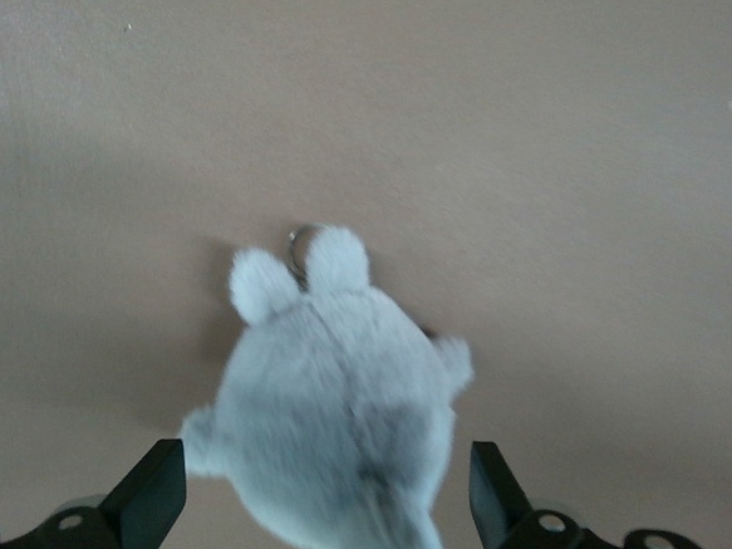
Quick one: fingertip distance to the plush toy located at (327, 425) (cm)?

roughly 1.9 cm

